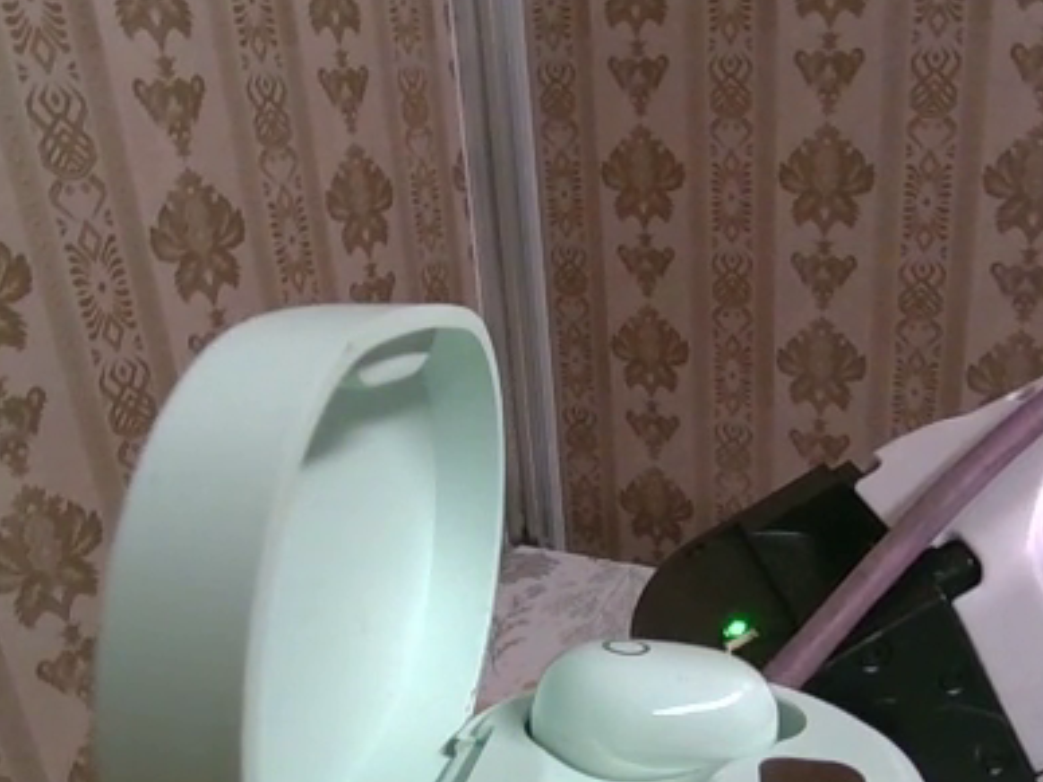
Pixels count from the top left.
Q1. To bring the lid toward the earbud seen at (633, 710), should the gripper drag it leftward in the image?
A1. no

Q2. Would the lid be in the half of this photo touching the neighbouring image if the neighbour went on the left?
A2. yes

